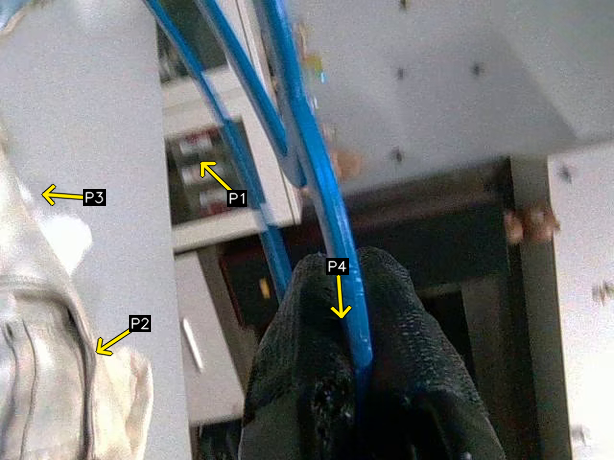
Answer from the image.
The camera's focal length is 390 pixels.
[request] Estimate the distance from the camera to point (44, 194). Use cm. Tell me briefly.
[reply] Maybe 36.3 cm.
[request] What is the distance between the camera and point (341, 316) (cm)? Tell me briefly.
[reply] About 6.4 cm from the camera.
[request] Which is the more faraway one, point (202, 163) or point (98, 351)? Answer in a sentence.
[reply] It would be point (202, 163).
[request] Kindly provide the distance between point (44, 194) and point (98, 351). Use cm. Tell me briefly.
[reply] 18.6 cm
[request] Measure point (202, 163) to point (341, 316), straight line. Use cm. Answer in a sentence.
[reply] I'd say 105.5 cm.
